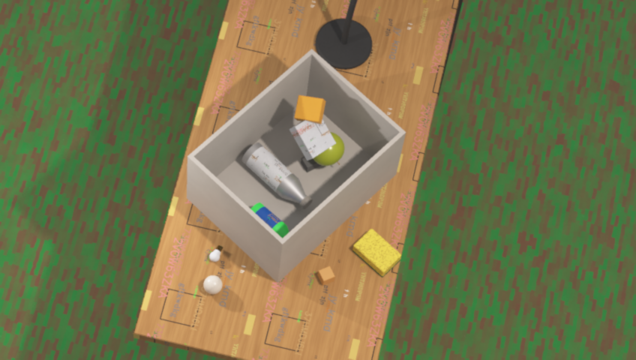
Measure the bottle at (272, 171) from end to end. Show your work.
Physical size ≈ 19.5 cm
Edge pixels: (248, 149), (309, 205)
Size in pixels = √((309 − 248)² + (205 − 149)²) = 83 px
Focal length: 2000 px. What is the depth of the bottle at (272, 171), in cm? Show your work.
Distance = focal length × physical size / size in pixels = 2000 × 19.5 / 83 = 469.9 cm
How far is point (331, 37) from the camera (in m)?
4.88
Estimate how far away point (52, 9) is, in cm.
556.9
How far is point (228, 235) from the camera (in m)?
4.64
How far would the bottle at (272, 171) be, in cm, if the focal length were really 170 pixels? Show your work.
Distance = focal length × physical size / size in pixels = 170 × 19.5 / 83 = 39.9 cm
